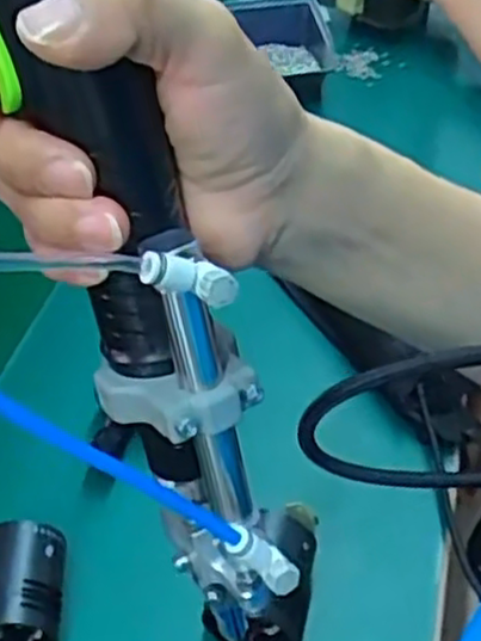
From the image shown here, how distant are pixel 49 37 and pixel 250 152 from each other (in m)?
0.066

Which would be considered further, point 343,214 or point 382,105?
point 382,105

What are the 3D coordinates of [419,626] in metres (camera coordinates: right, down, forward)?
(0.110, 0.190, 0.559)

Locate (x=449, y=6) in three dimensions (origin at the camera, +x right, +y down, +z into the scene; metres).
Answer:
(0.215, -0.326, 0.896)

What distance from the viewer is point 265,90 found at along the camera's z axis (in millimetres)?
231

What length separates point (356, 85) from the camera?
3.082ft

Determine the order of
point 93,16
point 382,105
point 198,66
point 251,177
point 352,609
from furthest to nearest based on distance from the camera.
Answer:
point 382,105
point 352,609
point 251,177
point 198,66
point 93,16

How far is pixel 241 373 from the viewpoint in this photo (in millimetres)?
250

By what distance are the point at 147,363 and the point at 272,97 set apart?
3.34 inches

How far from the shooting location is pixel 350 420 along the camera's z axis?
62.5cm

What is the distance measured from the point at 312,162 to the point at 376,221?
0.036 meters

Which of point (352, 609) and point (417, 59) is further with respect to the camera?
point (417, 59)

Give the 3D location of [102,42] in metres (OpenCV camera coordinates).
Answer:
(-0.032, -0.065, 0.194)

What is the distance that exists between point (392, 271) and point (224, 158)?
3.19 inches

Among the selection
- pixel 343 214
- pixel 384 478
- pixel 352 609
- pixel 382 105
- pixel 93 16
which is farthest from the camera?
pixel 382 105

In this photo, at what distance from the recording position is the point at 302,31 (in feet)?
3.242

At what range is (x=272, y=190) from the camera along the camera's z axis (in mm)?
247

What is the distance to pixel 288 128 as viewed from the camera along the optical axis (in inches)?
9.47

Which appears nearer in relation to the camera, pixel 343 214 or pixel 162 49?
pixel 162 49

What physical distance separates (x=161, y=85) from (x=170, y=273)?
0.174 ft

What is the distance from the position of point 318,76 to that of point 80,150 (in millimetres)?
740

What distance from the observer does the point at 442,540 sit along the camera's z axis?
0.579 m

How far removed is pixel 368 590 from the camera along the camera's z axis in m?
0.575
